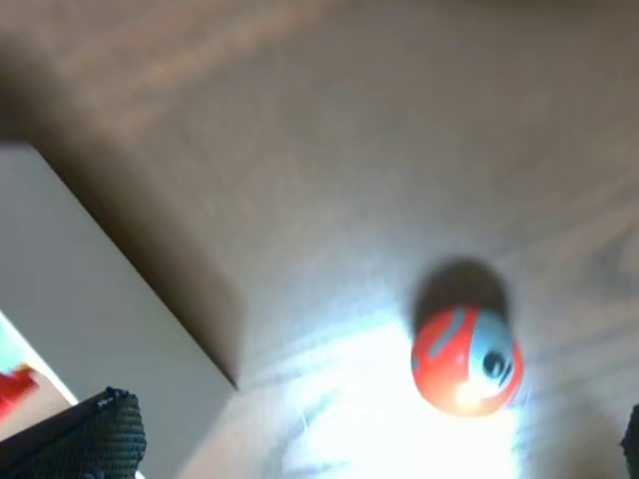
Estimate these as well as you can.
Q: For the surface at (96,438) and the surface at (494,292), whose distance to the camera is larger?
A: the surface at (494,292)
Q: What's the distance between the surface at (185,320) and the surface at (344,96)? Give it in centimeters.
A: 16.3 centimeters
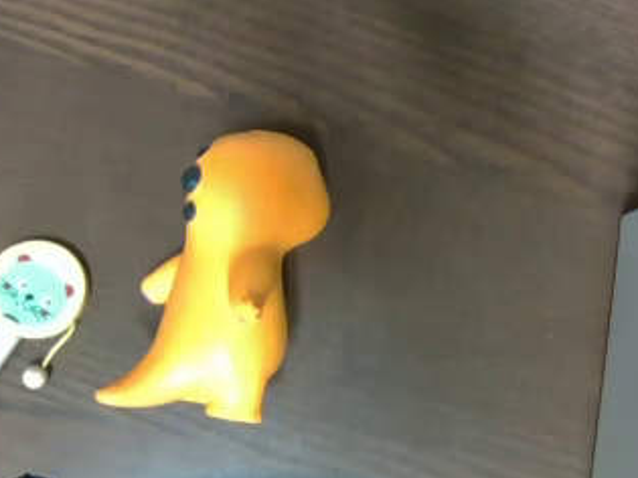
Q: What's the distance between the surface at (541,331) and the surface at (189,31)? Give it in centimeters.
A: 25.7 centimeters
